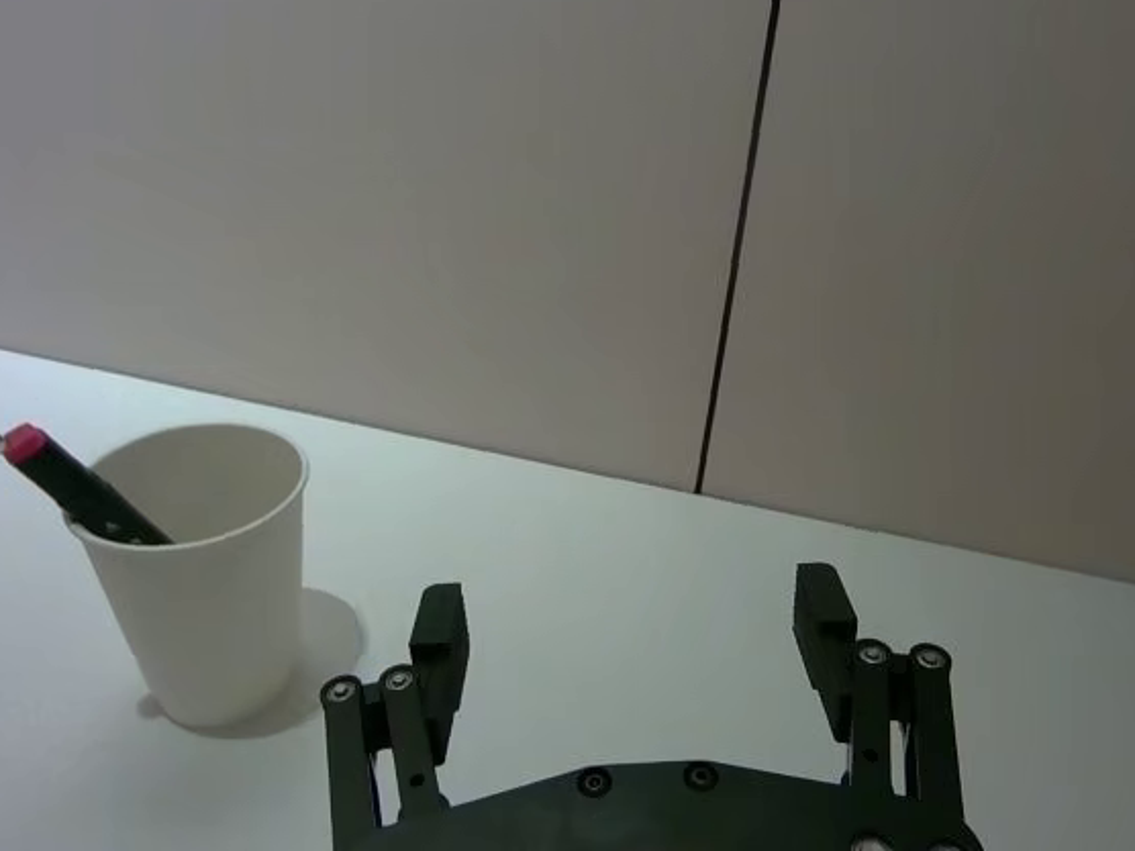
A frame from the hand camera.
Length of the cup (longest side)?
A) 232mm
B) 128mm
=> B
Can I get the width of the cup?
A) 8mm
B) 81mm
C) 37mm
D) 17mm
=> B
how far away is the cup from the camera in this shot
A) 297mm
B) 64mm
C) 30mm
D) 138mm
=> A
